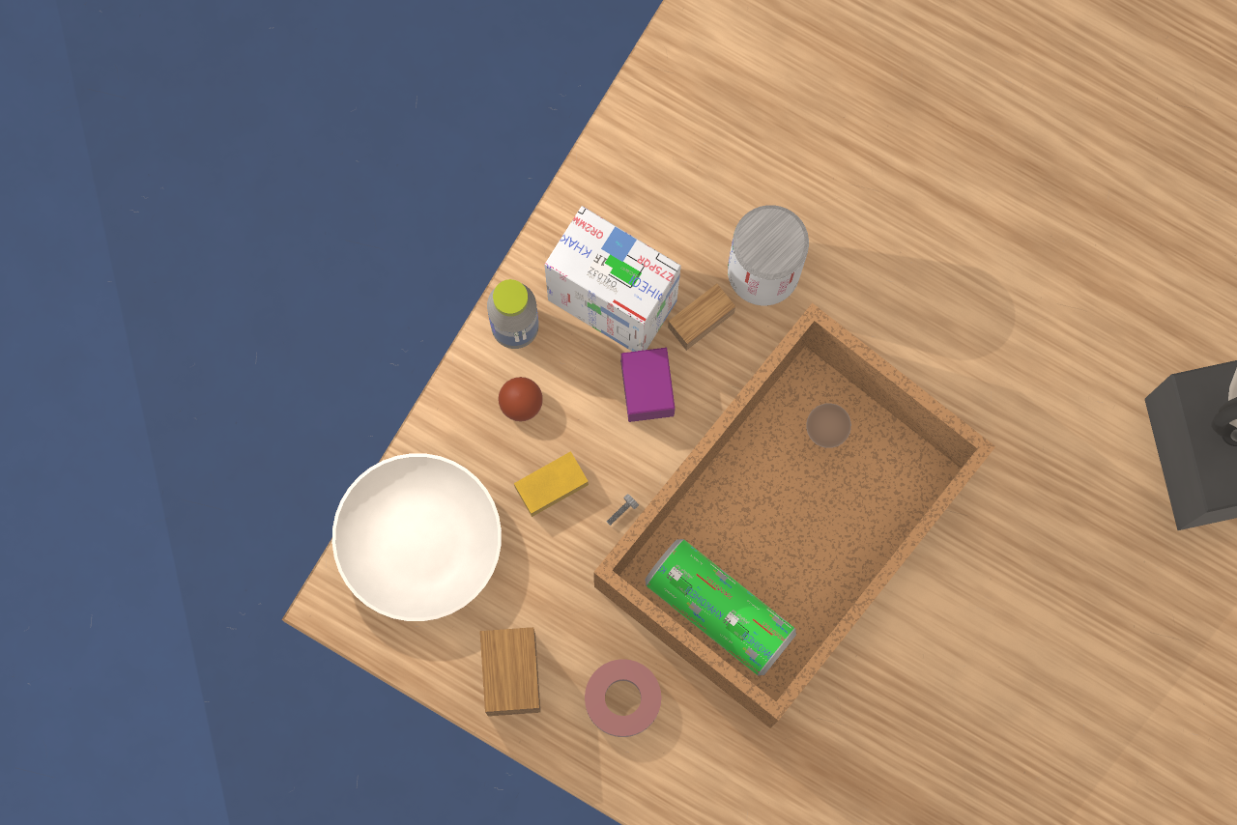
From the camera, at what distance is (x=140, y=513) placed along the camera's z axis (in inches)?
137.01

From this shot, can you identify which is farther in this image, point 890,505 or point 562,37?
point 562,37

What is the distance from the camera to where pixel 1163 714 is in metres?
2.565

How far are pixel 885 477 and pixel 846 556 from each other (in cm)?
8.0

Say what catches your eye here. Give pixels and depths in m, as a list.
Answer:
- bottle (513, 314): 2.496 m

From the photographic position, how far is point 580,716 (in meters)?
2.563

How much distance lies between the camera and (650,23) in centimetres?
266.7

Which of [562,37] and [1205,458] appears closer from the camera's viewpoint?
[1205,458]

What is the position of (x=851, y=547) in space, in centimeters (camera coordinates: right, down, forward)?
(20.8, 12.0, 258.5)

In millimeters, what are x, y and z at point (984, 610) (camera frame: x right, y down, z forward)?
(325, 176, 2580)

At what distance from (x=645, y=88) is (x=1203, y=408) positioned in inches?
23.09

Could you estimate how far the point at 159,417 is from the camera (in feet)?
11.480

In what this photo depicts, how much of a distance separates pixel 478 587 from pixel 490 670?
0.083 metres

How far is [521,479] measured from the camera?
8.440 ft

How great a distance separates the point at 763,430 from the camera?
2602 millimetres

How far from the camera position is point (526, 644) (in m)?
2.508

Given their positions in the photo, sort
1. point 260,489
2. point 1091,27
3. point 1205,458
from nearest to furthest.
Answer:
point 1205,458
point 1091,27
point 260,489

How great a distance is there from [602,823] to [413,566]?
926 millimetres
